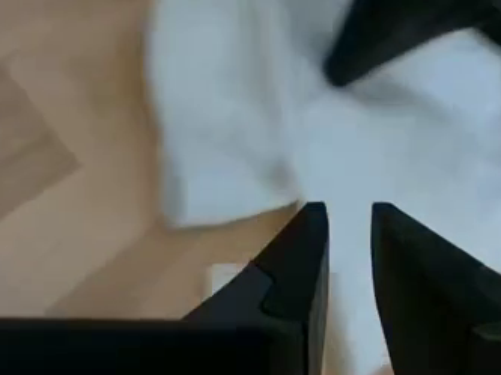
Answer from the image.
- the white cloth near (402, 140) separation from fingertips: 13.7 cm
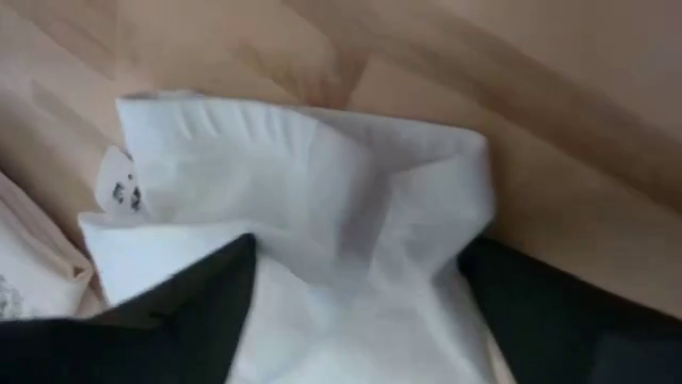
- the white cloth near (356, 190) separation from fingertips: 2.2 cm
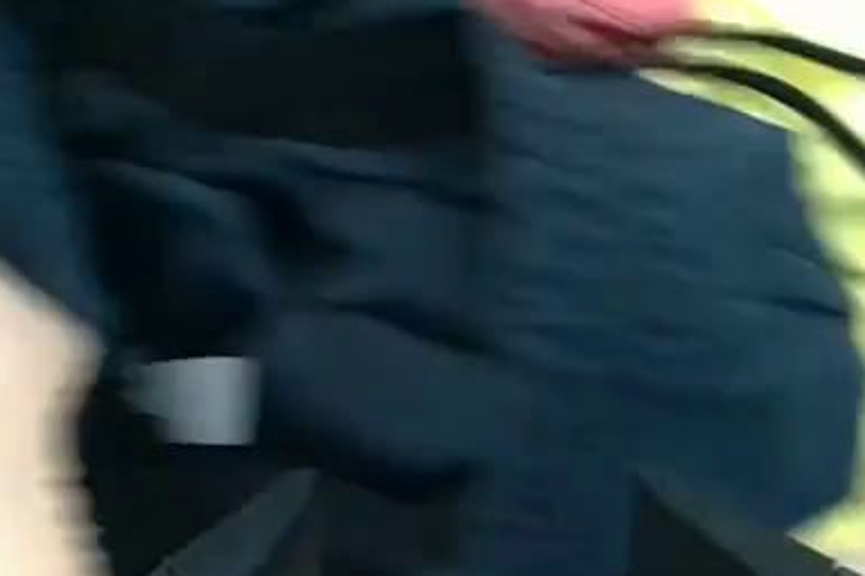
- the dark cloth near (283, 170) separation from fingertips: 21.4 cm
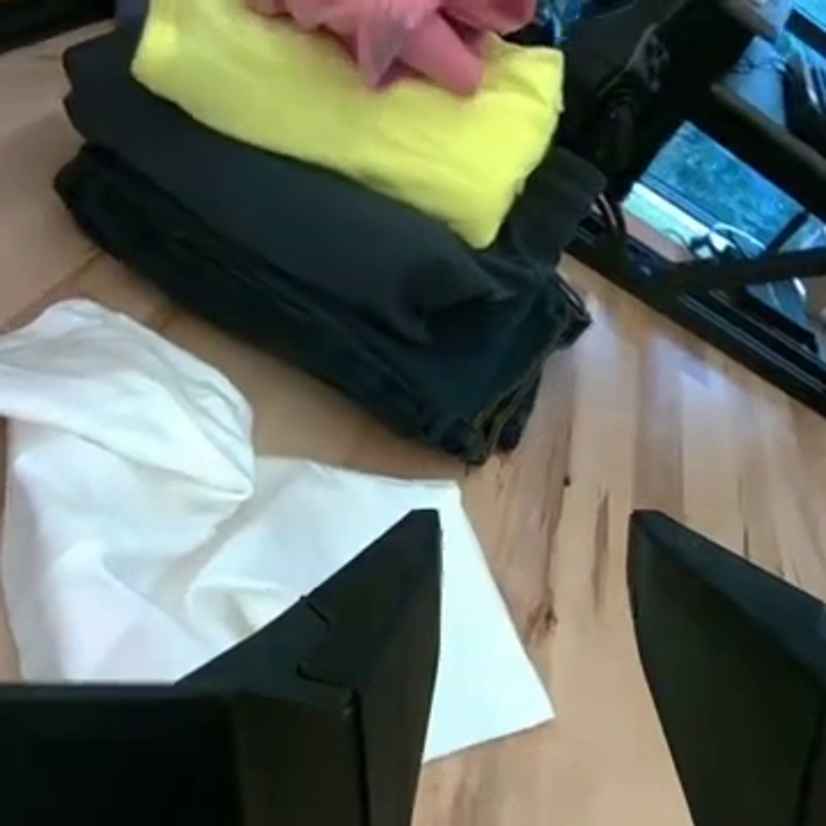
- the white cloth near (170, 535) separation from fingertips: 19.4 cm
